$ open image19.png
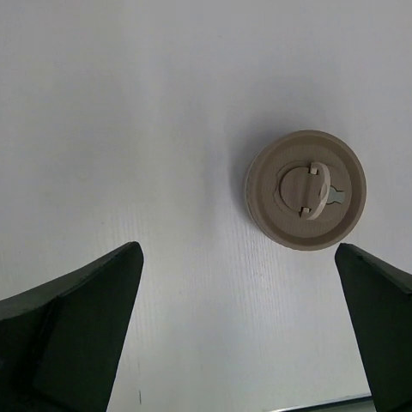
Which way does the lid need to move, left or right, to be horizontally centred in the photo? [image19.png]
Left.
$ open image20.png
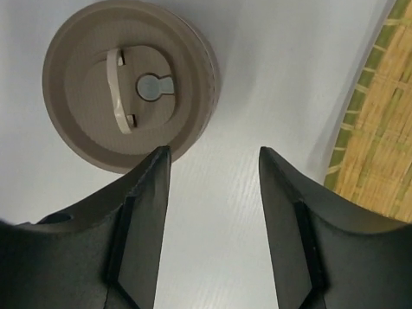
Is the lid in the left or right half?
Left.
